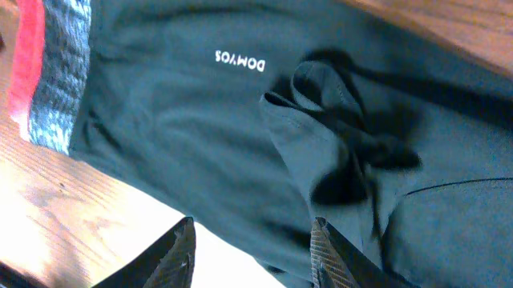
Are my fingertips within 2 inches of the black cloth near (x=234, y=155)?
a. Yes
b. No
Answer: b. No
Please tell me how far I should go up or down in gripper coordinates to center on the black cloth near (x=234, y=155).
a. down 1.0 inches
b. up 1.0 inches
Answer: a. down 1.0 inches
